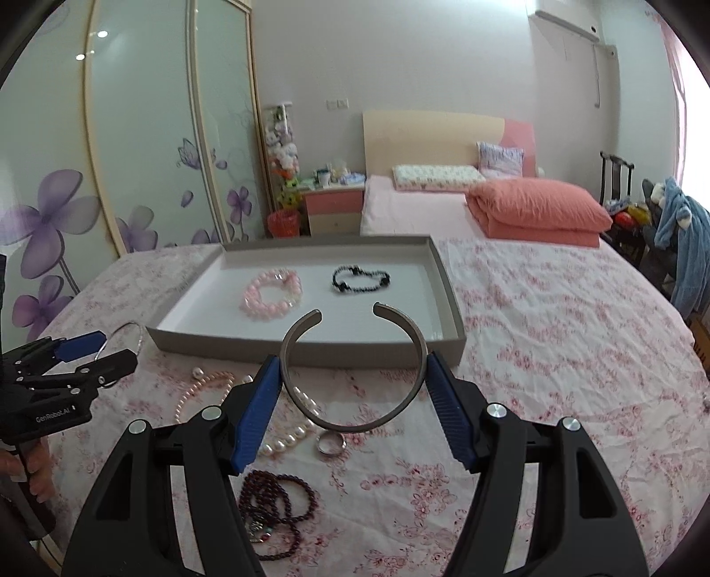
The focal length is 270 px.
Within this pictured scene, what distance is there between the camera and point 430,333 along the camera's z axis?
25.8 cm

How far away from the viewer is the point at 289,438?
0.172 meters

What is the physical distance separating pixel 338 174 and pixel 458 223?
1.167 metres

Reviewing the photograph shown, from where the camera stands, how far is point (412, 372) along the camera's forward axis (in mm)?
224

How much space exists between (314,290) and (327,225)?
182.8cm

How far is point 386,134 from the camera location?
1911mm

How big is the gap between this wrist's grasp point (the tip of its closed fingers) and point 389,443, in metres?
0.088

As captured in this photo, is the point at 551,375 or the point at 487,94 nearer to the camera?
the point at 551,375

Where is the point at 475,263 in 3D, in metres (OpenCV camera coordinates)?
(0.172, -0.035, 0.365)

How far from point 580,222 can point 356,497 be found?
136.7cm

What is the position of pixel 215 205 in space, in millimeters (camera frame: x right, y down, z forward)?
(-875, -522, 1514)

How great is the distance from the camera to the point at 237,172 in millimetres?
1732

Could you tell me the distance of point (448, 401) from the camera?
0.088 metres

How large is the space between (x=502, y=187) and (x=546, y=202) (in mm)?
220

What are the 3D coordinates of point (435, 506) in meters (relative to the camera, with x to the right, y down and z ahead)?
(0.051, 0.138, 0.126)

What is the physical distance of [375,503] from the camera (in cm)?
13.3

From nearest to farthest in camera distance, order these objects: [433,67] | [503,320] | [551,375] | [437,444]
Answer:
[437,444] → [551,375] → [503,320] → [433,67]

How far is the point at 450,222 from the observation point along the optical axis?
129.6 centimetres

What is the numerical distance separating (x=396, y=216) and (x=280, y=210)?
3.946ft

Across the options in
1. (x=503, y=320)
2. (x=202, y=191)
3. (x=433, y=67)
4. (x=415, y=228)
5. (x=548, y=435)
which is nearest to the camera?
(x=548, y=435)

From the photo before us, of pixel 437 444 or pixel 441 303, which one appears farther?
pixel 441 303

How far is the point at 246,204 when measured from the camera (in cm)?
191.0

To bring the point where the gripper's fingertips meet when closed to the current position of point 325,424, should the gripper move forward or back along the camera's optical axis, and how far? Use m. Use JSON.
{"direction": "back", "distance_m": 0.021}

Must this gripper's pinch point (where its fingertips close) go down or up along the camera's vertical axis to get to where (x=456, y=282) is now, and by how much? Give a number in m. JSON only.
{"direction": "up", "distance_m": 0.043}

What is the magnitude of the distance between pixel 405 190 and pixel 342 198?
1.595ft

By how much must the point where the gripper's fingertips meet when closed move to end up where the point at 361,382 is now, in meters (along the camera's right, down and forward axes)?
(0.005, 0.042, 0.090)

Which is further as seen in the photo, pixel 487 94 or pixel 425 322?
pixel 487 94
